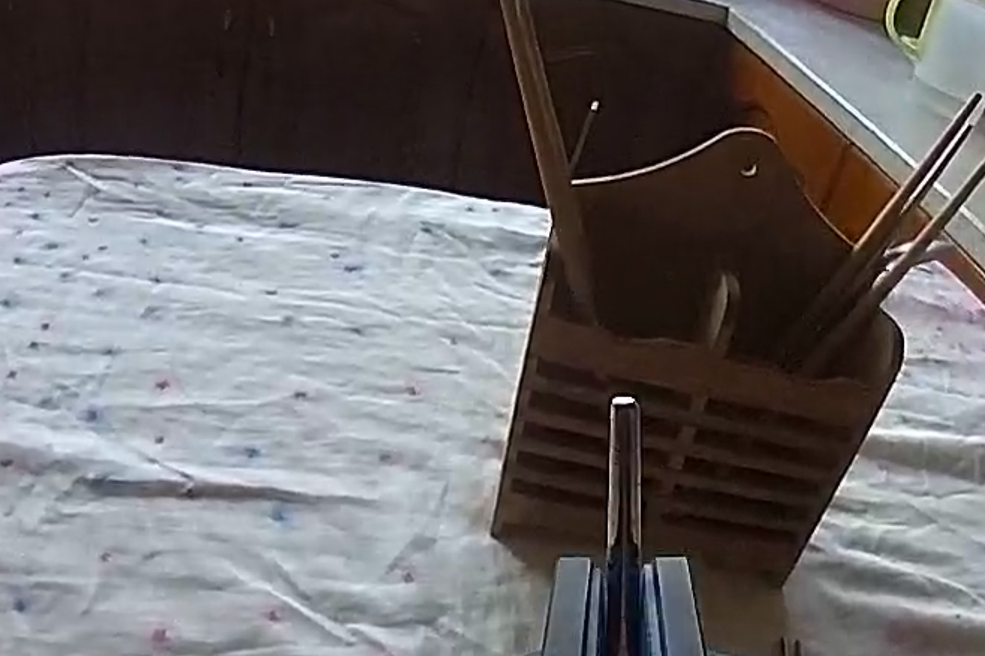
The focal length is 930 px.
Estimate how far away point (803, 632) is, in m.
0.430
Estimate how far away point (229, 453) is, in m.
0.423
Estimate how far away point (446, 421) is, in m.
0.491
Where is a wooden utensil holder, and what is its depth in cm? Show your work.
Pixel: (699, 436)
Endpoints: (534, 313), (890, 388)
Span in the image = √((890 - 534)² + (388 - 313)²) = 364 px
Real span ≈ 15.3 cm
Distance from the camera = focal length × real span / span in the image = 930 × 15.3 / 364 = 39.1 cm
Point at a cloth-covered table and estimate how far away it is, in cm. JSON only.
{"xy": [130, 466], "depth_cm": 39.2}
